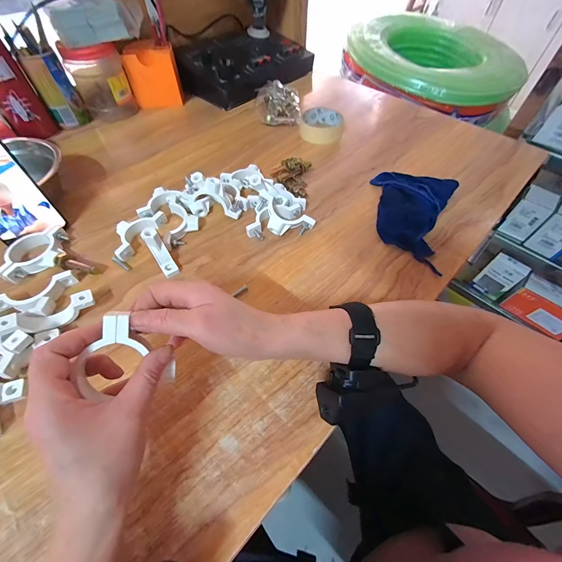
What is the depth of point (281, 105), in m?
0.58
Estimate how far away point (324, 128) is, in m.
0.54
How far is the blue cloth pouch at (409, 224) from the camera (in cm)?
40.9
